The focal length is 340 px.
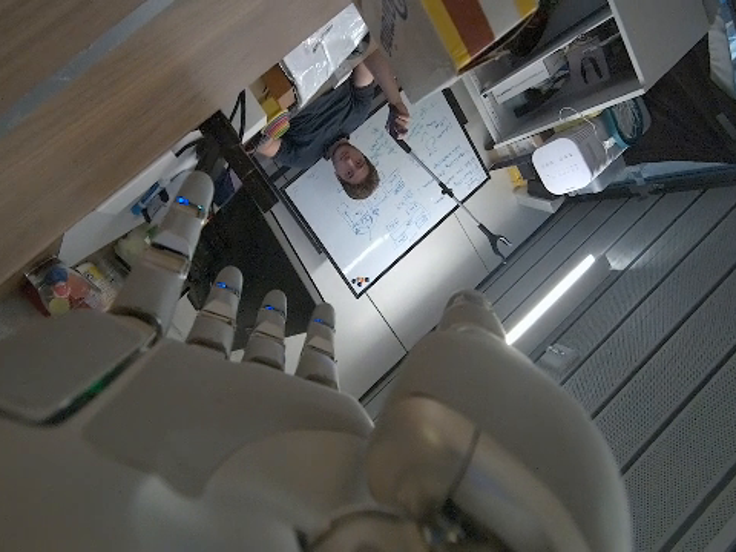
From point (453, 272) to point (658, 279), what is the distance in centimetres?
110.5

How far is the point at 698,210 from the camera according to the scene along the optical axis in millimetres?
2086

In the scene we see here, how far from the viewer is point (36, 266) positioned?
581 mm

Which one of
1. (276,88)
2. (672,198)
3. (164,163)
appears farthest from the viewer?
(672,198)

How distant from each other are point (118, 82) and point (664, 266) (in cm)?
236.6

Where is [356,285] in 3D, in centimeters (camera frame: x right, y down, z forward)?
(-8.5, 6.0, 215.0)

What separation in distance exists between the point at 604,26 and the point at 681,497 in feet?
6.124

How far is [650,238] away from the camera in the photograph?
2.131 metres

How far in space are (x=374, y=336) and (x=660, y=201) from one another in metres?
1.930

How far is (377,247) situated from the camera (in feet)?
7.102

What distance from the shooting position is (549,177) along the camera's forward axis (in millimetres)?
2116

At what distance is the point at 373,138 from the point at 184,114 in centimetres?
175.6

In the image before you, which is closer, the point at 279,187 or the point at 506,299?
the point at 279,187

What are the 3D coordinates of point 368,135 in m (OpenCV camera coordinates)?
(-0.009, -0.763, 2.035)

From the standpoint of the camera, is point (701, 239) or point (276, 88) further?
point (701, 239)

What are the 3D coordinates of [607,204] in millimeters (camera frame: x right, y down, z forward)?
(1646, -455, 2599)

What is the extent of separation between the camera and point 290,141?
5.079 feet

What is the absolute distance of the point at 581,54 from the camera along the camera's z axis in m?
1.971

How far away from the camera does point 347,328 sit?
2434 millimetres

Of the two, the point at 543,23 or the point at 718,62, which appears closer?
the point at 718,62

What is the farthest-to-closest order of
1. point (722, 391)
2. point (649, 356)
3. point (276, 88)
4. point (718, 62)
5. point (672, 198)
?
1. point (672, 198)
2. point (718, 62)
3. point (649, 356)
4. point (722, 391)
5. point (276, 88)

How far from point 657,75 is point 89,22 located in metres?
2.156

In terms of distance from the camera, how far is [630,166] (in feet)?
7.783
